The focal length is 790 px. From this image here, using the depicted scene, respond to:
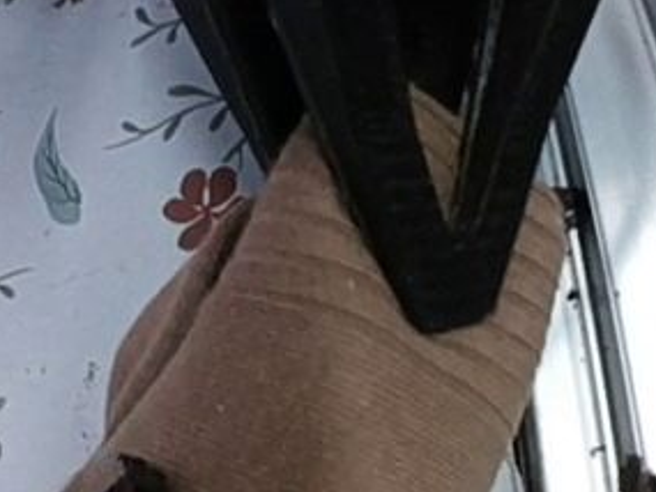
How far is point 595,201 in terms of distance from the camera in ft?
0.495

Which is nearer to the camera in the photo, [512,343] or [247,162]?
[512,343]

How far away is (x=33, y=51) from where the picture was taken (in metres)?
0.190

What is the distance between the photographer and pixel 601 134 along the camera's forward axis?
156 mm

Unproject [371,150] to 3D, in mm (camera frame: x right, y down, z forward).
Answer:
(6, -13, 106)

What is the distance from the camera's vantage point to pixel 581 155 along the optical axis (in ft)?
0.511

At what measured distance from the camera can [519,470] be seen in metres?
0.132

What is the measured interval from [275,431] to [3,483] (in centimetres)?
7.6

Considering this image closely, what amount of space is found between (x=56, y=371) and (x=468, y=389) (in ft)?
0.277

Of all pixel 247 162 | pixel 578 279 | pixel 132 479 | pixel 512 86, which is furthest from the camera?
pixel 247 162

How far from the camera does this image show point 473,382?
0.377 ft

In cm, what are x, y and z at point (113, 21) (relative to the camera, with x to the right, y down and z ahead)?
(-5.5, -5.6, 19.0)

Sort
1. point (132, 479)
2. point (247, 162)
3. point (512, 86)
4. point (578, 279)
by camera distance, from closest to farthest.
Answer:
point (132, 479)
point (512, 86)
point (578, 279)
point (247, 162)

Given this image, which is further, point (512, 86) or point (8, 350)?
point (8, 350)

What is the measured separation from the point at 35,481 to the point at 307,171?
8.4cm

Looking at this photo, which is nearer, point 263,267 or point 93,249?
point 263,267

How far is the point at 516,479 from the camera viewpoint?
0.131 meters

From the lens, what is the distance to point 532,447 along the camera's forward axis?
13.3 cm

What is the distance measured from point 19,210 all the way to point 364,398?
0.103 meters

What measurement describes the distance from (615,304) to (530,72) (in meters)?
0.052

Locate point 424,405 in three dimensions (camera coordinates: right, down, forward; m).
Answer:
(0.013, 0.023, 0.108)

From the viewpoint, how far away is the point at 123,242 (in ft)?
0.532

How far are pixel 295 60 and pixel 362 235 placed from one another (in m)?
0.026
